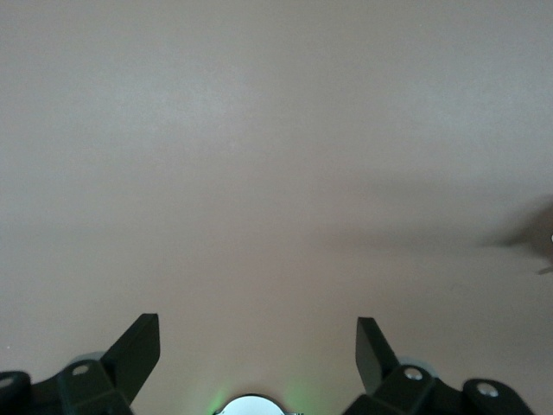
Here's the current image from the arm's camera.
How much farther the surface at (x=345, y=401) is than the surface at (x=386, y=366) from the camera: 56.9 cm.
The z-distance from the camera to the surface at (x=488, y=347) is 64.5 cm.
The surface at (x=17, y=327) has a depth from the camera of 69.0 cm.
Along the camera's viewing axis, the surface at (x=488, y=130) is 56.9 cm out.
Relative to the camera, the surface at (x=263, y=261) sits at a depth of 63.2 cm.
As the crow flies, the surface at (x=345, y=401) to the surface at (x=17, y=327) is 69.5 cm.
